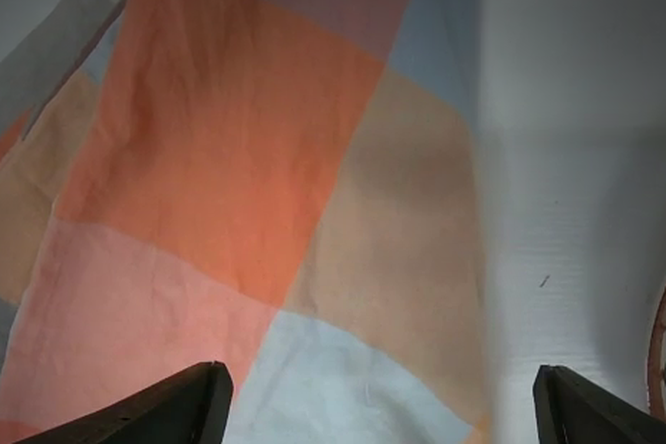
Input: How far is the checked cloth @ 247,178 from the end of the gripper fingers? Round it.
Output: 5 inches.
